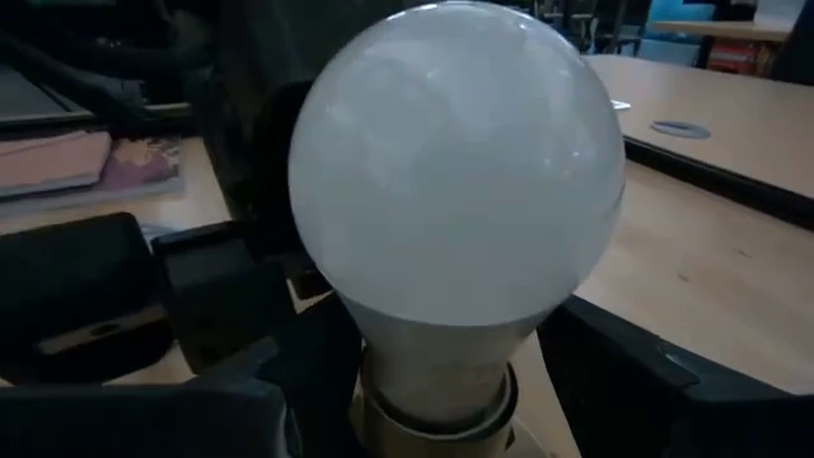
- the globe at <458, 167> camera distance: 6 centimetres.
